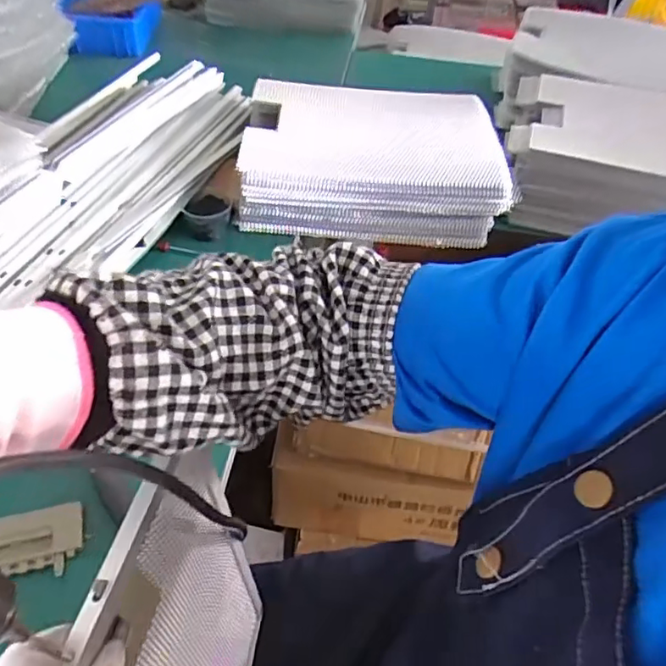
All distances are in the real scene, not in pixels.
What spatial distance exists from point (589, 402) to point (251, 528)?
0.898 meters

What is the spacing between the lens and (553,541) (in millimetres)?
245

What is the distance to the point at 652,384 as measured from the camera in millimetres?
228

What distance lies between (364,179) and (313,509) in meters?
0.541

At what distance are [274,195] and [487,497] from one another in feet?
1.611

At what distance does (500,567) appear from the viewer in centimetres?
26.8

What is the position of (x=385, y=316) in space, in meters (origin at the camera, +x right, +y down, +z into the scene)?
(0.030, -0.009, 0.319)

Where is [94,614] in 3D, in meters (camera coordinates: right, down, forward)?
(-0.105, 0.123, 0.248)

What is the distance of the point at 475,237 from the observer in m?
0.763

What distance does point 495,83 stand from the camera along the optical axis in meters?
1.119

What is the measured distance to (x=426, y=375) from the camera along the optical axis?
1.003 feet

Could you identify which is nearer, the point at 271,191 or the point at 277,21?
the point at 271,191

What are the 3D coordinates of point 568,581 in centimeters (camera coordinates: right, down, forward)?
(9.6, 10.2, 23.3)

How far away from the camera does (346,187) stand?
2.293 feet

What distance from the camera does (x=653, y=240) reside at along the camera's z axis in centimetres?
24.1

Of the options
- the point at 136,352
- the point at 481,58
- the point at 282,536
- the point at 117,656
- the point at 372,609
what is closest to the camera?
the point at 136,352

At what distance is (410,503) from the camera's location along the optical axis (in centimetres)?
88.3

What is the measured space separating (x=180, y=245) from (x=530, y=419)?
0.553 meters

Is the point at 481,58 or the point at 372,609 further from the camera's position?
the point at 481,58

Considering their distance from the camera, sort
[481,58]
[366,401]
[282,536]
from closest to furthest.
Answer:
[366,401]
[282,536]
[481,58]

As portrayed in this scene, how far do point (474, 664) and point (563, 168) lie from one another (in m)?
0.608

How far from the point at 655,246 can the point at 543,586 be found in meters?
0.152

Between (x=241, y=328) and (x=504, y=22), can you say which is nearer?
(x=241, y=328)
